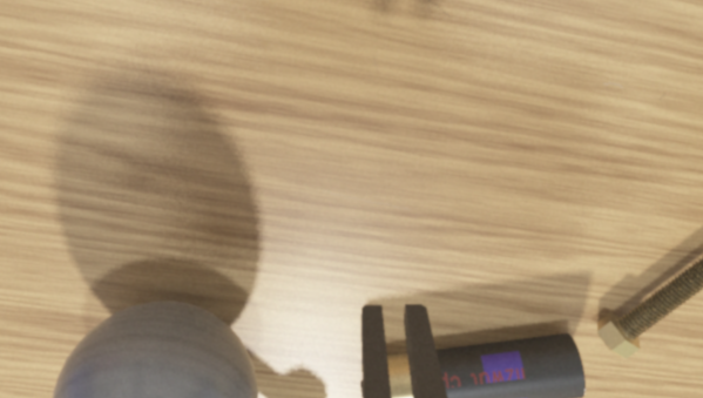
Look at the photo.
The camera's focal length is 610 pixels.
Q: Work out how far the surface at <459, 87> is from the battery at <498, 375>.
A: 9.4 centimeters
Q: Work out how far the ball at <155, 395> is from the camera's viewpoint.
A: 15.2 centimeters
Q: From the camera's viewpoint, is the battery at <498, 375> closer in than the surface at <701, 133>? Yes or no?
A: no
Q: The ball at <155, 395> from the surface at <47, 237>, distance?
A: 6.1 centimeters
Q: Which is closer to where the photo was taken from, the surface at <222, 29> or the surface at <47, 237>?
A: the surface at <222, 29>
